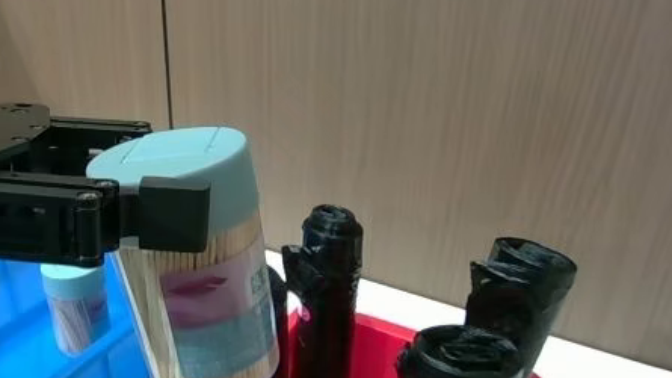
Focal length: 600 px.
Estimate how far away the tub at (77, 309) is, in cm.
47.4
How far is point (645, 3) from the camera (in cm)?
41.6
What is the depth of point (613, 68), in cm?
44.1
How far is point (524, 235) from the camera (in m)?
0.53
